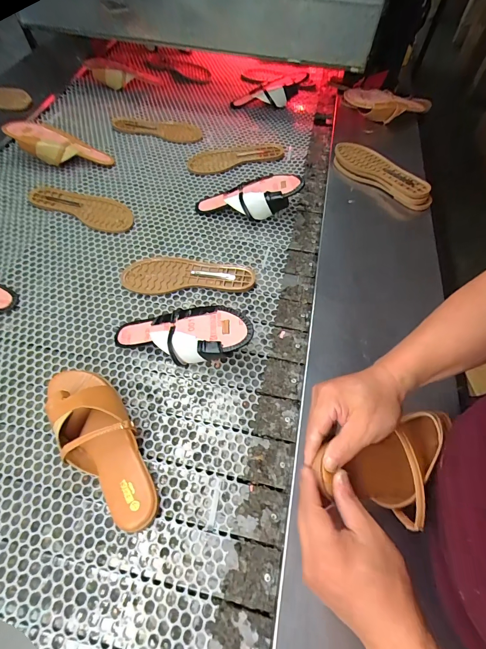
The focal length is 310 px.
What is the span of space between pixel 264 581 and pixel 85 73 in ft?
4.57

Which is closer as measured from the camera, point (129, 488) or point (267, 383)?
point (129, 488)

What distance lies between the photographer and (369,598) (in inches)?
9.33

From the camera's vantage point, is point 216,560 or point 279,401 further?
point 279,401

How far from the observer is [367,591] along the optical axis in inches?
9.41

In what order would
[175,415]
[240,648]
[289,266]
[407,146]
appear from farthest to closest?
[407,146] → [289,266] → [175,415] → [240,648]

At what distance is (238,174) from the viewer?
81.1 centimetres

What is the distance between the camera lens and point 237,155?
0.84 m

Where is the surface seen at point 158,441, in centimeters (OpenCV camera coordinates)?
(-12.8, 17.7, 47.0)

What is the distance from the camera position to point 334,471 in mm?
307

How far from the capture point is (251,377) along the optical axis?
52.0 cm

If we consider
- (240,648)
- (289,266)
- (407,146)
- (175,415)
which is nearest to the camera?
(240,648)

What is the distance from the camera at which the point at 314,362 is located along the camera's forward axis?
0.52 m

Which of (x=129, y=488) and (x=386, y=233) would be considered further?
(x=386, y=233)

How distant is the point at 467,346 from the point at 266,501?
0.32 metres

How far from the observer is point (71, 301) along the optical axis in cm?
59.8

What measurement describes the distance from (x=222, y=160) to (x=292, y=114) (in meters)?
0.34

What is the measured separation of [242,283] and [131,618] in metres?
0.51

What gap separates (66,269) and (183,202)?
1.007ft

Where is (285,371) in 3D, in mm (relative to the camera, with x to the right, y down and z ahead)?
(73, 80, 527)

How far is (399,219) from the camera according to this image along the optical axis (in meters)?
0.70

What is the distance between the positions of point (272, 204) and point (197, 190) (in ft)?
0.73

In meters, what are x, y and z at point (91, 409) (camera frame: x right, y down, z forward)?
(-0.208, 0.116, 0.427)
